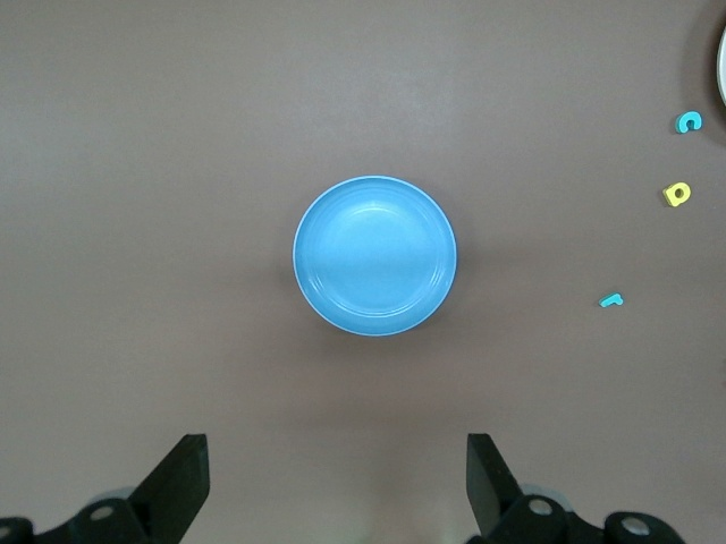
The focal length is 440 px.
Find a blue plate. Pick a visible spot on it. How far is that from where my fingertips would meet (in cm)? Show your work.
Where the fingertips would meet: at (338, 442), depth: about 16.4 cm
Blue plate: at (374, 249), depth: about 54.6 cm
Forward = object depth - fingertip depth = 54.6 - 16.4 = 38.2 cm
Right of the fingertips: about 2.1 cm
Down from the fingertips: about -9.6 cm
Distance = sqrt(forward^2 + right^2 + down^2) = sqrt(38.2^2 + 2.1^2 + (-9.6)^2) = 39.4 cm
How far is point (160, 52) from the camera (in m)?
0.510
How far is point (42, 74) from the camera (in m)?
0.521
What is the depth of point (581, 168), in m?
0.518
